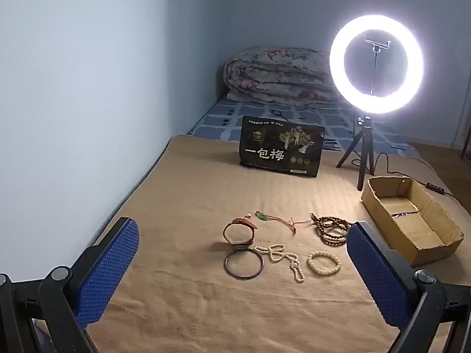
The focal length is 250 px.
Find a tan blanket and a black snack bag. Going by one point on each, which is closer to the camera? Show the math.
Tan blanket: at (176, 313), depth: about 31.9 cm
Black snack bag: at (276, 145), depth: about 70.6 cm
Compare the depths: 31.9 < 70.6
Answer: tan blanket
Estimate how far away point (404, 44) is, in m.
0.503
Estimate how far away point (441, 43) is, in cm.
145.7
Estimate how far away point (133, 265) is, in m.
0.393
